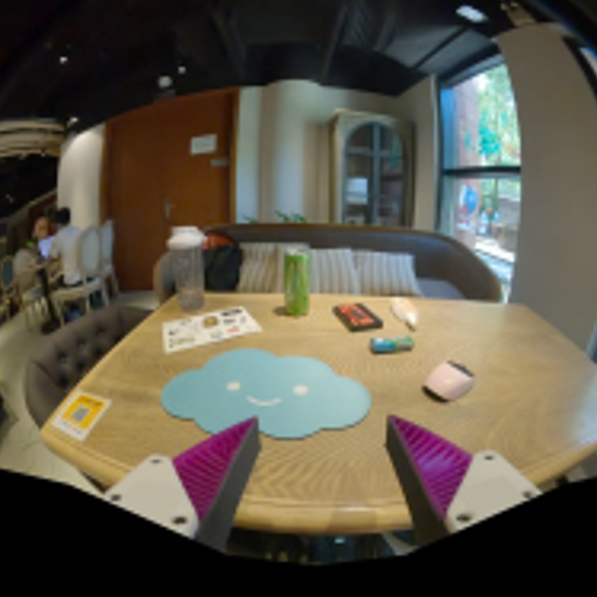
Operator: Depth comparison between the surface at column 196, row 110 and the surface at column 253, row 493: which is farther? Reply in plain English.
Robot: The surface at column 196, row 110, it's more distant.
Operator: Which of the surface at column 279, row 438 and the blue cloud-shaped mat at column 269, row 394 is at the front, depth-wise? Reply in plain English.
Robot: It's the surface at column 279, row 438.
Operator: Point to the wooden table.
Robot: column 534, row 387
Operator: What distance is the surface at column 164, row 119 from the camera at? Give it in inches. Reply in plain English.
Robot: Around 102.8 in.
Operator: Determine the distance from the surface at column 426, row 196 to the mouse at column 448, row 381. Give it in inches. Reply in plain English.
Robot: Somewhere around 97.0 in.
Operator: Locate a small dark red box with one point.
Robot: column 355, row 317
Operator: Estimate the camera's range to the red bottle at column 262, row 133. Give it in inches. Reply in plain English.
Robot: I can't spot any red bottle.
